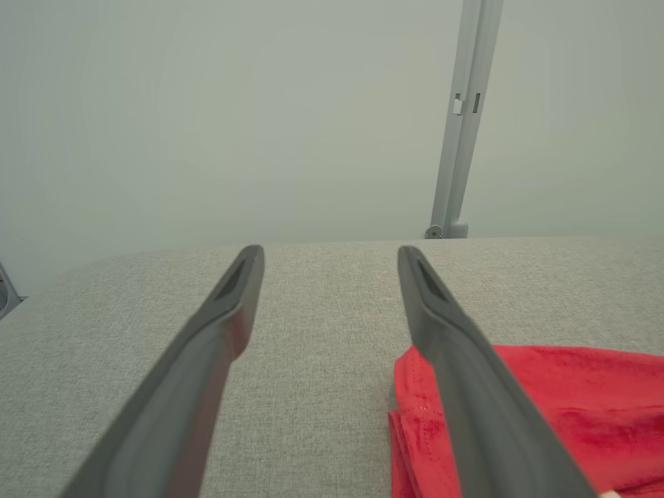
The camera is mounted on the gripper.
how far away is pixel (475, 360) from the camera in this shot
0.070 m from the camera.
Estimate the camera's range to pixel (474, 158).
0.676 m or so.
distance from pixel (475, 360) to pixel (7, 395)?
roughly 0.318 m
